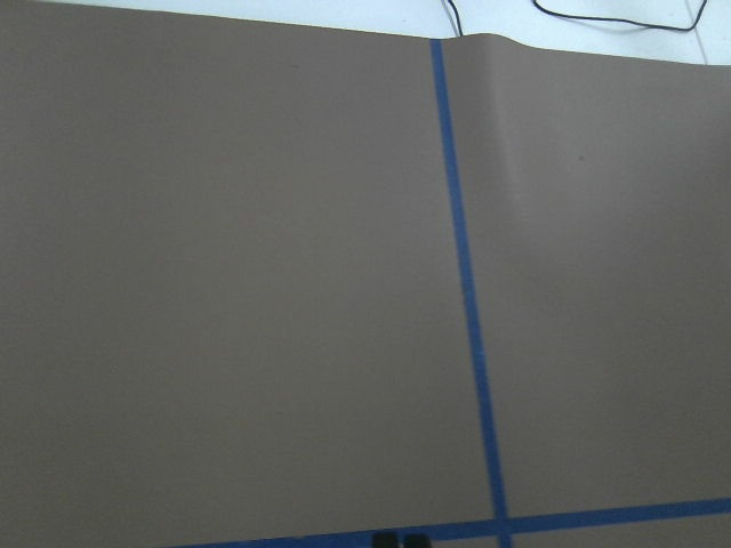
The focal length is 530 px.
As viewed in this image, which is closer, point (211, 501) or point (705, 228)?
point (211, 501)

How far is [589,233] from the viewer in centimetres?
43.7

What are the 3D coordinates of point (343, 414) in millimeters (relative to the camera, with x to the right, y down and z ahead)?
(-15, 93, 356)

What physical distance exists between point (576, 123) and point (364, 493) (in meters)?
0.358

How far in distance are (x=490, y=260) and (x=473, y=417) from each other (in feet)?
0.394

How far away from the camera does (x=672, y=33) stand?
684 millimetres

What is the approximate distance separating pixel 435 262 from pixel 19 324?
28.5 centimetres

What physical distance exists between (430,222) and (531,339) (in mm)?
118

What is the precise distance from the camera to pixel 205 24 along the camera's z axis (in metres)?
0.435

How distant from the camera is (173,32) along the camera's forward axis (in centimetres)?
42.8

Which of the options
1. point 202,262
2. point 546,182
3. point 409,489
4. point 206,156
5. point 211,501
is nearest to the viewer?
point 211,501

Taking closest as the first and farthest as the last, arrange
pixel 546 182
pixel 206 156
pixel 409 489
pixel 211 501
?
1. pixel 211 501
2. pixel 409 489
3. pixel 206 156
4. pixel 546 182

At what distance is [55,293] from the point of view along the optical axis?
1.146 feet

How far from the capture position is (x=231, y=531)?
12.73 inches

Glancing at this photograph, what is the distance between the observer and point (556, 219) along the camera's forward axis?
1.429 ft

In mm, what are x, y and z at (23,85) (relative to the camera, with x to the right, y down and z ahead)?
(-254, -142, 391)

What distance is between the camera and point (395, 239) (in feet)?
1.326

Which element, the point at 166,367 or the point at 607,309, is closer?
the point at 166,367

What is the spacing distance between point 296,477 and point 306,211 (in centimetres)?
18.7

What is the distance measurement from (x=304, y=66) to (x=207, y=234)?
0.168 m

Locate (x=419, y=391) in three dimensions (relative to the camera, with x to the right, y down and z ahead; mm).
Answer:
(37, 79, 371)

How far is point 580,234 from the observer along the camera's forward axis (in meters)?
0.435

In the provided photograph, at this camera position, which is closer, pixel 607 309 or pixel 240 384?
pixel 240 384
